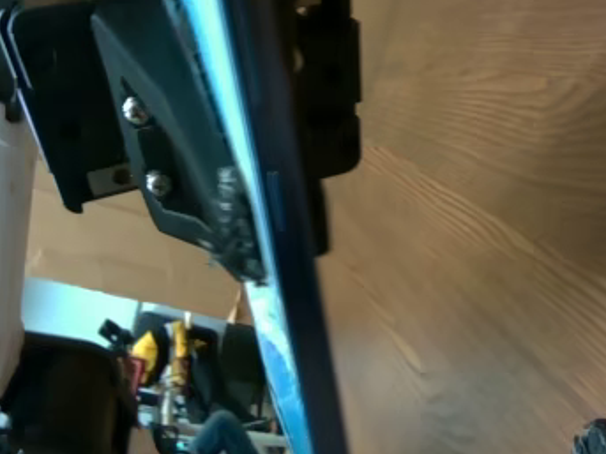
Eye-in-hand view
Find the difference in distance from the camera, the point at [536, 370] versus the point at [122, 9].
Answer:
26.8 cm
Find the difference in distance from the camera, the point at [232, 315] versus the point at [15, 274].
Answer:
72.0 cm
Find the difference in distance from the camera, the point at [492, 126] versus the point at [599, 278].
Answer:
17.3 cm
